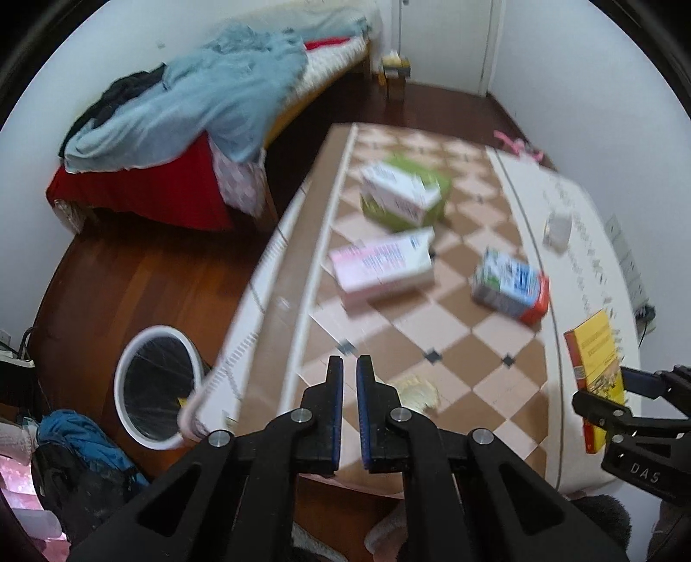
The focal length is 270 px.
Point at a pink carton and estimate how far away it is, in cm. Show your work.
Location: (382, 268)
Edge pixels: (378, 238), (396, 293)
Apparent size = √((396 − 378)² + (293 − 238)²) = 58 px
Physical size ≈ 5.7 cm
Distance from the camera = focal length × physical size ÷ apparent size = 270 × 5.7 ÷ 58 = 26.5 cm
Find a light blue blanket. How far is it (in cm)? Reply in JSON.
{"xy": [207, 95], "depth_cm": 43.0}
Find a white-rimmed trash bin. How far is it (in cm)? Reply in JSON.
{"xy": [158, 387], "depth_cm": 49.7}
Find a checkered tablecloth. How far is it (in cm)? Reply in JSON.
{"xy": [453, 329], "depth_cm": 25.1}
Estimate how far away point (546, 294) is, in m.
0.229
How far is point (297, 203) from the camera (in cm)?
34.6
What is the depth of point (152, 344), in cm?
45.7
